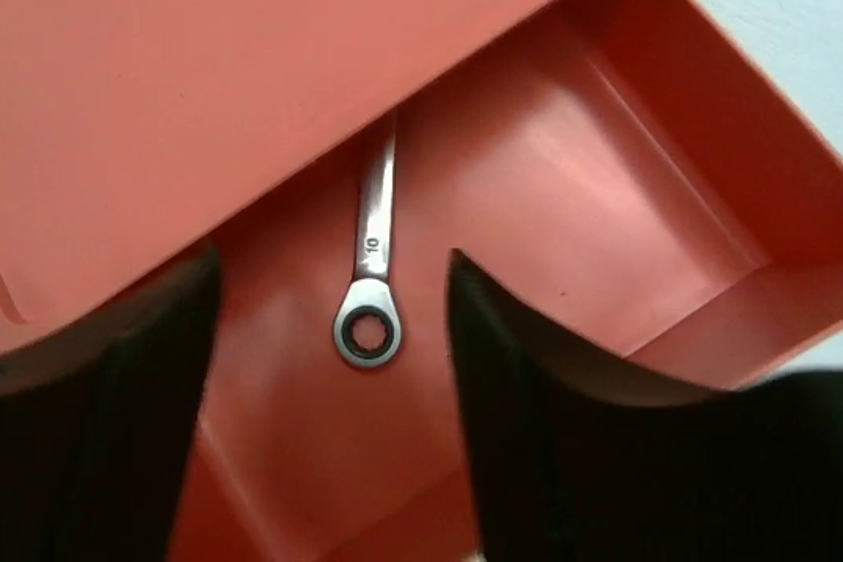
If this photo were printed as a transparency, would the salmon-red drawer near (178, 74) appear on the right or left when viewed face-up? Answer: left
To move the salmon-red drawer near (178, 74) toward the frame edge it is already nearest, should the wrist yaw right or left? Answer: right
